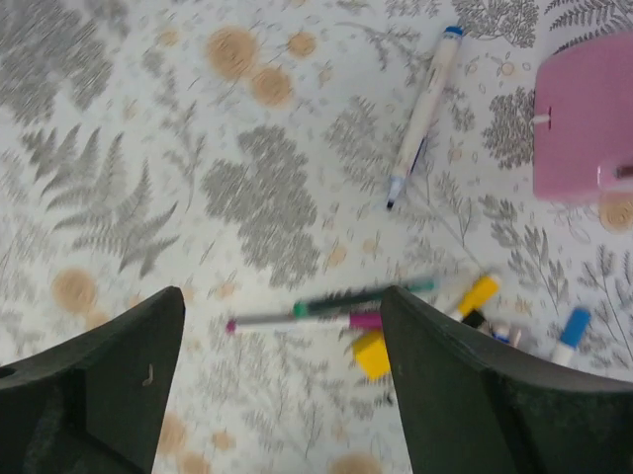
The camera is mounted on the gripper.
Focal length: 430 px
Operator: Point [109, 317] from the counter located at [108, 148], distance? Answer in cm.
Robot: 14.3 cm
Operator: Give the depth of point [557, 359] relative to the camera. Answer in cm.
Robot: 34.8 cm
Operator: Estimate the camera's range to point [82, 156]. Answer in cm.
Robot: 34.0 cm
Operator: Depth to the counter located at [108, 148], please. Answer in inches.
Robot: 13.4 in
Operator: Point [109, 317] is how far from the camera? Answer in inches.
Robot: 13.9 in
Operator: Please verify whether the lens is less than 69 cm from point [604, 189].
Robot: Yep
